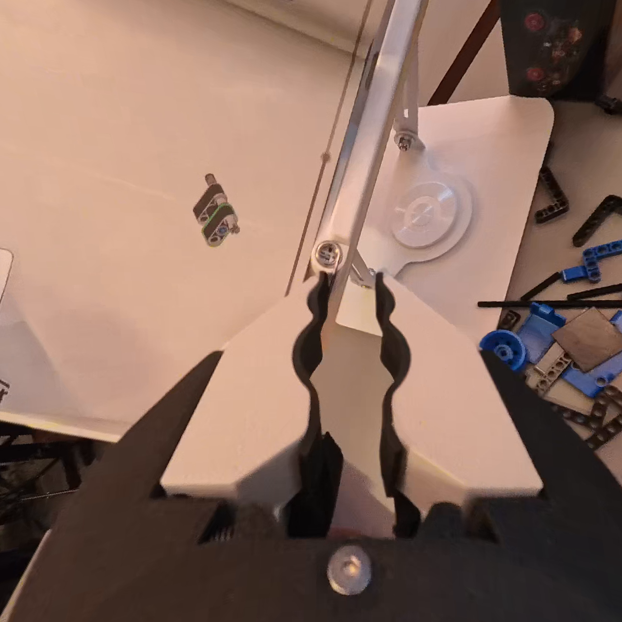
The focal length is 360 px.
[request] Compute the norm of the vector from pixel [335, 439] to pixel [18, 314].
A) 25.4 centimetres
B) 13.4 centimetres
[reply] A
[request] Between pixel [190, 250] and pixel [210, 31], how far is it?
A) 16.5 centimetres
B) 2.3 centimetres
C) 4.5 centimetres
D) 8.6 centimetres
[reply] D
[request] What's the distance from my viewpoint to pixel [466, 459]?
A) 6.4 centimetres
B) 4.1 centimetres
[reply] A
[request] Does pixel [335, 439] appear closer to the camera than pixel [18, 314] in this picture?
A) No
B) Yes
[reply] A
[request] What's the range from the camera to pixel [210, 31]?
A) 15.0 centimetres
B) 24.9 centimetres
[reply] A
